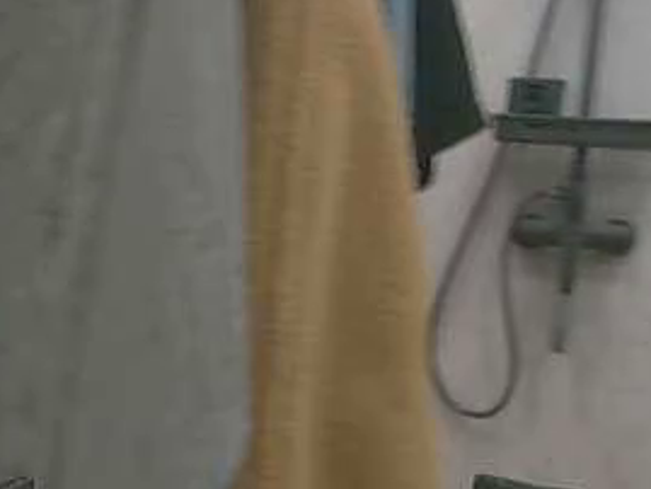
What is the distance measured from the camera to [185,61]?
328mm

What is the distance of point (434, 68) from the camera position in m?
0.73

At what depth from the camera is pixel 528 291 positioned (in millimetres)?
1674

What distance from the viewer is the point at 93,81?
332 mm

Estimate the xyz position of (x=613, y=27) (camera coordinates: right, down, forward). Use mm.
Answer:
(462, -351, 1628)

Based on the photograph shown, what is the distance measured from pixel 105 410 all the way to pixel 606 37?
4.788ft

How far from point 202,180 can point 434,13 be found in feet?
1.44

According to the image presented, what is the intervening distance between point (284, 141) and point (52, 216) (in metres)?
0.10

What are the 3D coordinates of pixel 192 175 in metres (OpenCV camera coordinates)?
(-0.047, -0.024, 0.330)

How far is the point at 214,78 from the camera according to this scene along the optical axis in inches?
12.90

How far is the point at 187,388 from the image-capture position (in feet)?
1.07

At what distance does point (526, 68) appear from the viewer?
5.453 feet

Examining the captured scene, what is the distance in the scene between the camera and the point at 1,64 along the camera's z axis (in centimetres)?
36.0

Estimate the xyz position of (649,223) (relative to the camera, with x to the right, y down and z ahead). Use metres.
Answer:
(0.523, -0.032, 1.632)

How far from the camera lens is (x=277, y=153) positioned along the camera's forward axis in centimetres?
29.0
